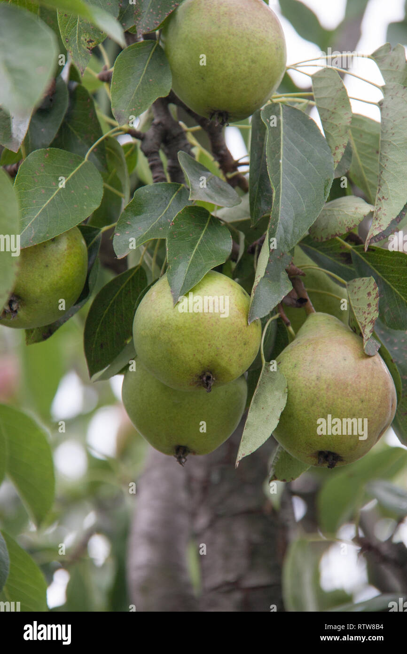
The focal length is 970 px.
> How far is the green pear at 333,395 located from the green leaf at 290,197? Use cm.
11 centimetres
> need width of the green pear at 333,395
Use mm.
57 millimetres
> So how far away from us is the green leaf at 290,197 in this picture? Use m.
0.52 metres
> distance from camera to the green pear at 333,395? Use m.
0.51 metres
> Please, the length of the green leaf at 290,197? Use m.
0.11 metres
